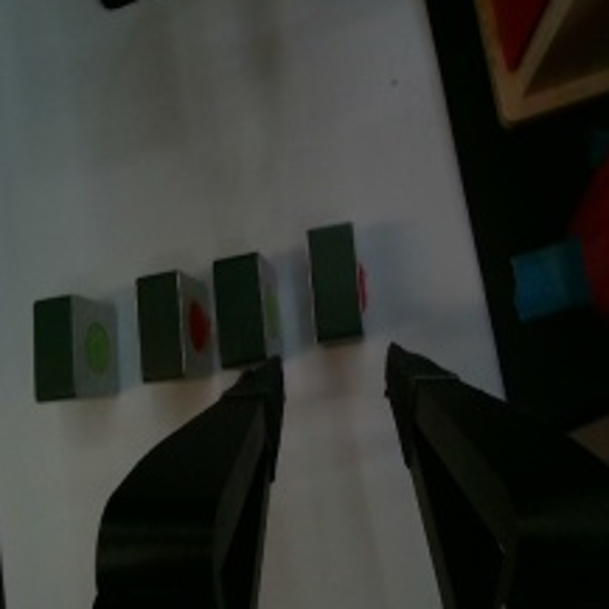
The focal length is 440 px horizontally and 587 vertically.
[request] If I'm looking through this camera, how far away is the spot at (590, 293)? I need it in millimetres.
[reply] 202 mm
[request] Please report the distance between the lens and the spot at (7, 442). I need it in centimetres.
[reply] 24.5 cm
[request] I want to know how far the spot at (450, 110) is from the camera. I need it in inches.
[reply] 8.9 in
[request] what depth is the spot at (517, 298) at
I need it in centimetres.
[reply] 21.1 cm
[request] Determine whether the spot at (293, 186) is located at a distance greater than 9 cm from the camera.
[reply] yep
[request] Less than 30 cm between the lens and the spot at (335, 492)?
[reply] yep
